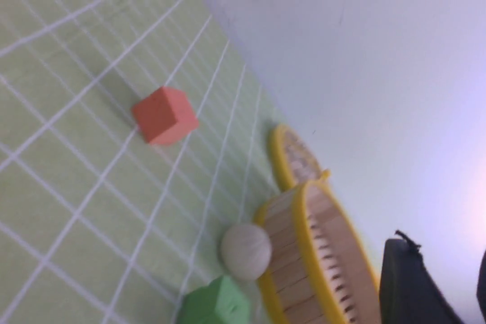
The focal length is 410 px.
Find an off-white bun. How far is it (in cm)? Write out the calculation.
Location: (246, 252)
Edges: (245, 223), (245, 280)
Apparent span = 280 − 223 = 57 px
True span ≈ 5.2 cm
Depth = focal length × true span / apparent span = 410 × 5.2 / 57 = 37.4 cm
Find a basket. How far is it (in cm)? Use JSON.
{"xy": [288, 252], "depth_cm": 40.8}
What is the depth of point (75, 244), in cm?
23.7
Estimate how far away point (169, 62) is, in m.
0.47
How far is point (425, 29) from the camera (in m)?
0.71
